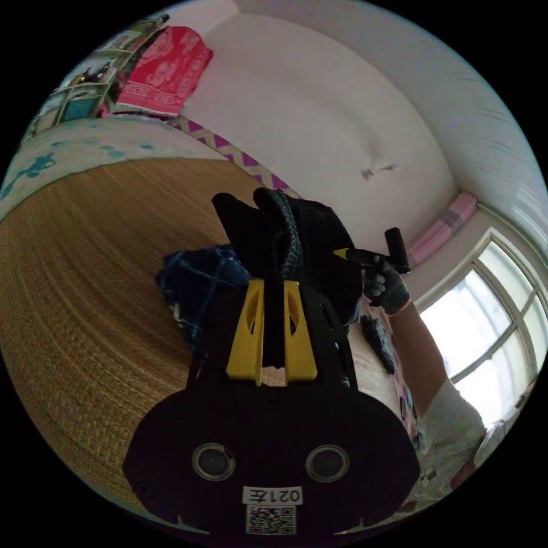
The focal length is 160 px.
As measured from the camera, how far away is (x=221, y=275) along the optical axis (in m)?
0.406
